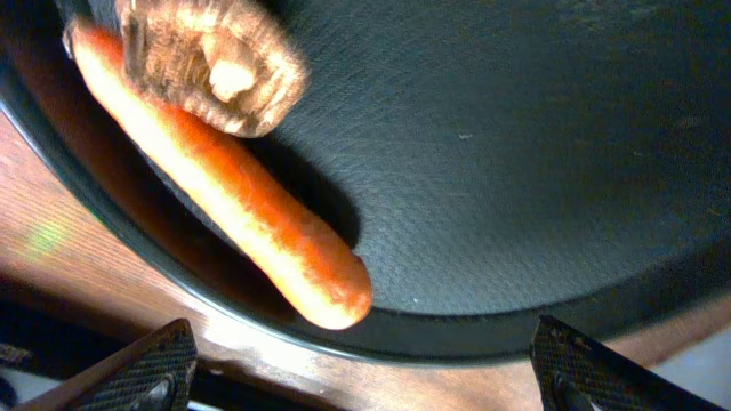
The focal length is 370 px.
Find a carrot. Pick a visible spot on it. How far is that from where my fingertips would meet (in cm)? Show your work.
Where the fingertips would meet: pixel (362, 337), depth ≈ 9.5 cm
Carrot: pixel (311, 264), depth ≈ 13.4 cm
Forward = object depth − fingertip depth = 13.4 − 9.5 = 3.9 cm
Right of the fingertips ≈ -1.9 cm
Down from the fingertips ≈ -1.3 cm
Straight-line distance = √(forward² + right² + down²) = √(3.9² + (-1.9)² + (-1.3)²) = 4.5 cm
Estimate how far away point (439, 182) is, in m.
0.157
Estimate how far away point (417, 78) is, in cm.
13.1
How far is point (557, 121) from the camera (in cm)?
14.8
